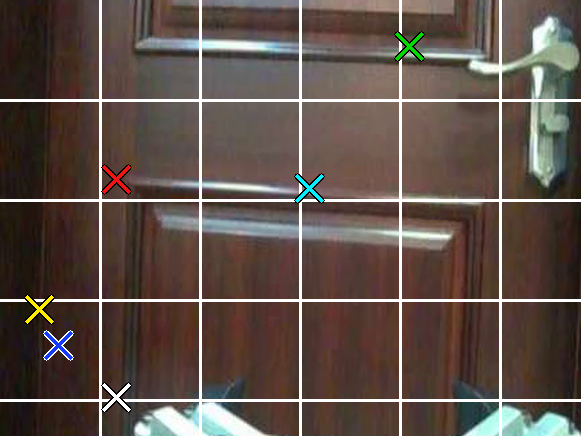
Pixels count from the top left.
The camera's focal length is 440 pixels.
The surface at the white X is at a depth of 594 mm.
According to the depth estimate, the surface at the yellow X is 602 mm from the camera.
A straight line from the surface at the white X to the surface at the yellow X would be 134 mm long.
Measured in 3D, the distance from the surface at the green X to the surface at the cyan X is 183 mm.
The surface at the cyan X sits 555 mm from the camera.
